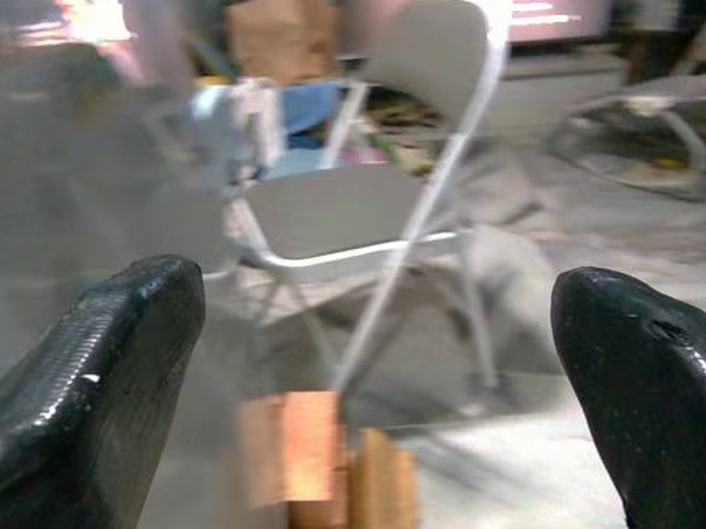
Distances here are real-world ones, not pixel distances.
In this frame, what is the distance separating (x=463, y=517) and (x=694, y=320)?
3.105ft

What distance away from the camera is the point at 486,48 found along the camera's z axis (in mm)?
832

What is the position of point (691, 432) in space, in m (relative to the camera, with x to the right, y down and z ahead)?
(0.040, 0.020, 0.067)

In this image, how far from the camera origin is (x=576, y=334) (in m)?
0.094

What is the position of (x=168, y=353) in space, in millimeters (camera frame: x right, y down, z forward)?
(-29, 14, 86)

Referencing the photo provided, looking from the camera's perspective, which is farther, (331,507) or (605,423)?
(331,507)

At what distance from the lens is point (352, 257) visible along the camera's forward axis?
87.9cm

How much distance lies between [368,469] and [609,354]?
894mm

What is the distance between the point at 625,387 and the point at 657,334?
1.1 cm

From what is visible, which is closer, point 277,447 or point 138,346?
point 138,346

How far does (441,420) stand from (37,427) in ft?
3.552

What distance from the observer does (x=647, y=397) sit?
7.5cm

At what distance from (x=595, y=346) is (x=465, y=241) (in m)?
0.868

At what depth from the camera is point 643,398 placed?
0.076m

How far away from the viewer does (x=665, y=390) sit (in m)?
0.072

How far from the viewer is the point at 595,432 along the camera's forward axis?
92 mm

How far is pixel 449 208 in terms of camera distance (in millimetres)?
902

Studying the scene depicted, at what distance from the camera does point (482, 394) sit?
1.132 metres

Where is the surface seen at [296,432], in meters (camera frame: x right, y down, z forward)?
(-0.087, 0.258, 0.858)

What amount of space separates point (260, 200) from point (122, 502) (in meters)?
1.006

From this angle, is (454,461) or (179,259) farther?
(454,461)
